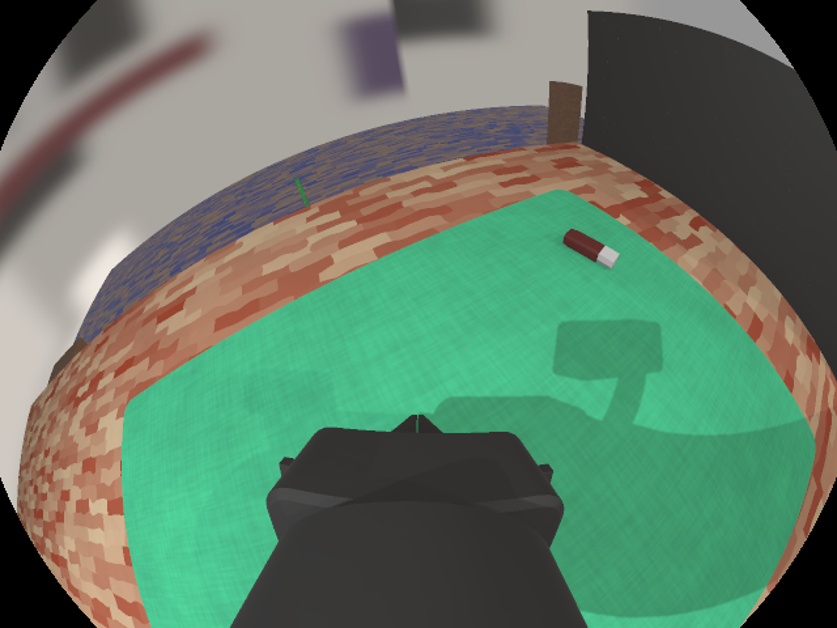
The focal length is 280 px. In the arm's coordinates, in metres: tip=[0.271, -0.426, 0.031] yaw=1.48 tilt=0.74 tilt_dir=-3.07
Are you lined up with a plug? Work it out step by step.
Plug: pixel (590, 247)
Going straight down, the gripper lands at: (418, 420)
Offset right in the image ~ 0.143 m
Offset up in the image ~ 0.125 m
Image right, in the arm's axes = (cos(yaw), sin(yaw)) = (cos(1.48), sin(1.48)) = (0.091, 0.996)
Image up, in the arm's axes = (-sin(yaw), cos(yaw)) = (-0.996, 0.091)
Move = offset right * image right + offset up * image up = 0.143 * (0.091, 0.996) + 0.125 * (-0.996, 0.091) = (-0.111, 0.154) m
Target = tip + move = (0.271, -0.426) + (-0.111, 0.154) = (0.160, -0.272) m
Distance to move = sqrt((-0.111)**2 + 0.154**2) = 0.190 m
Lined up (within 0.02 m)? 0.190 >= 0.02, so no
